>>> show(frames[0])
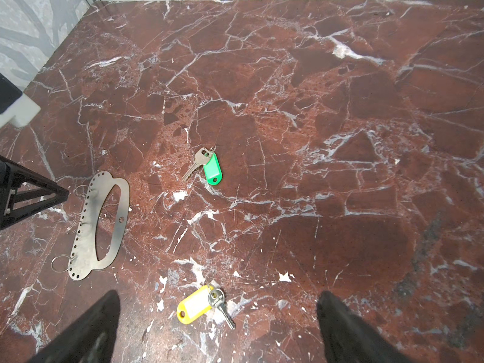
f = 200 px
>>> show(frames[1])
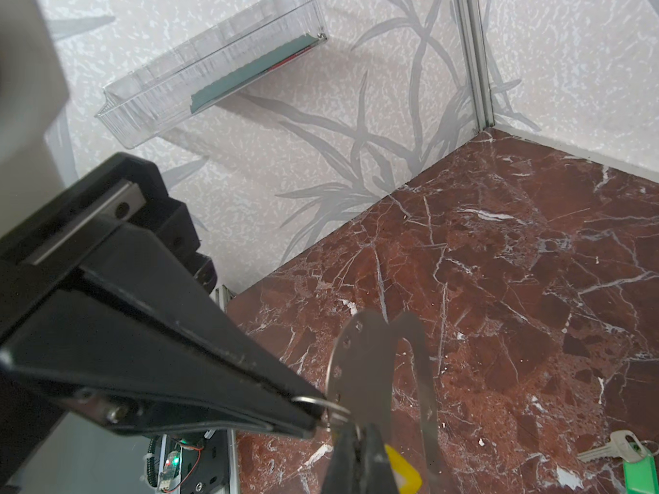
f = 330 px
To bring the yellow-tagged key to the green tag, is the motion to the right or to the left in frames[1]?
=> right
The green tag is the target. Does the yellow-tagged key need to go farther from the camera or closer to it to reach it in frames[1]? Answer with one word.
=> farther
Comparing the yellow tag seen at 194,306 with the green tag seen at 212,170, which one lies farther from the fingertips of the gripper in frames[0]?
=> the green tag
